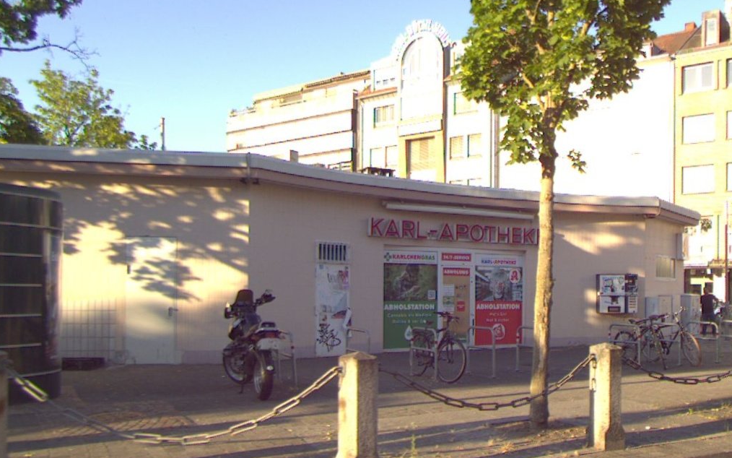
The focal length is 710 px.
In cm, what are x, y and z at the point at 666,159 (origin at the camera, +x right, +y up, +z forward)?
(1973, 443, 4522)

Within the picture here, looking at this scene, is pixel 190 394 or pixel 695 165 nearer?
pixel 190 394

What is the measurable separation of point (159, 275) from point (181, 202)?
1443mm

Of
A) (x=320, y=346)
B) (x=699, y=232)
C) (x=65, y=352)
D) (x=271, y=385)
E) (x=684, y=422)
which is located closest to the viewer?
(x=684, y=422)

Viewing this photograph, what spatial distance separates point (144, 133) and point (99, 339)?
27.4m

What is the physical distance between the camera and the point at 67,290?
46.8 feet

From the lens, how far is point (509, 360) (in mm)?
14182

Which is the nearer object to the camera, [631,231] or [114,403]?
[114,403]

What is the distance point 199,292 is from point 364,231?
4.14 metres

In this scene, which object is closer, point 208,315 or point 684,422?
point 684,422

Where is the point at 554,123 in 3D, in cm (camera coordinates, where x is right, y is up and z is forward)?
(231, 123, 857)

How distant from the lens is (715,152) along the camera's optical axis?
43236 millimetres

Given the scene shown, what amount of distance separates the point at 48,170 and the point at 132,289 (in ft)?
8.72

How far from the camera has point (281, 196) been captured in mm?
15391

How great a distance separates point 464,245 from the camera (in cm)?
1816

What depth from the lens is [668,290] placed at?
20.2 metres

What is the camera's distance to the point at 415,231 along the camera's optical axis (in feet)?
57.1

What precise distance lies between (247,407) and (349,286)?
7.59m

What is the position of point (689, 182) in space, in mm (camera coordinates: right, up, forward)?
(20922, 2923, 44300)

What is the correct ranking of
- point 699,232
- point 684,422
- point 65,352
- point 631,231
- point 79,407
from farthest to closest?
point 699,232 > point 631,231 > point 65,352 > point 79,407 > point 684,422

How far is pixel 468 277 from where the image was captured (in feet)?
59.5

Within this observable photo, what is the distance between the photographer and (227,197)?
1469 cm

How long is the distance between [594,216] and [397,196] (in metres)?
6.08
